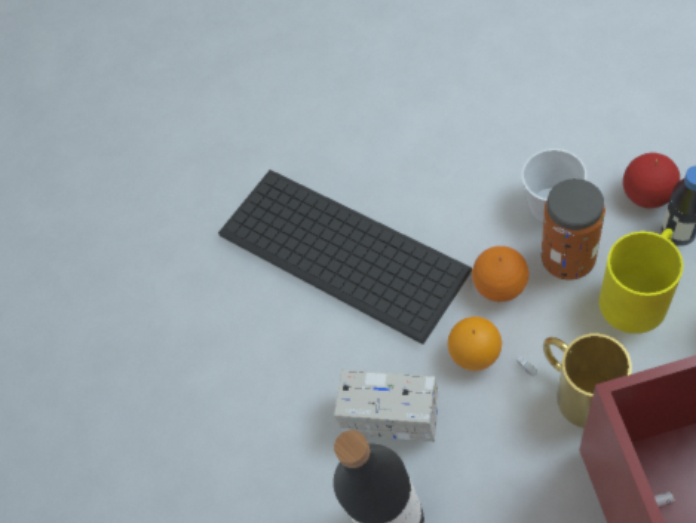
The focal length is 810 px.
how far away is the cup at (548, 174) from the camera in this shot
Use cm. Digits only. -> 114.7
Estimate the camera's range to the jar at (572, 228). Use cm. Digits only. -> 98.1
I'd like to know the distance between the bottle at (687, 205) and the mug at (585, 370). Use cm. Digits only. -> 24.9
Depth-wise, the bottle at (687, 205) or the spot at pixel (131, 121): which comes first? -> bottle at (687, 205)
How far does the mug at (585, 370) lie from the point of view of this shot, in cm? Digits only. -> 101.8
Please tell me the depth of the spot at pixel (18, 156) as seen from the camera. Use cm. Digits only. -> 137.9
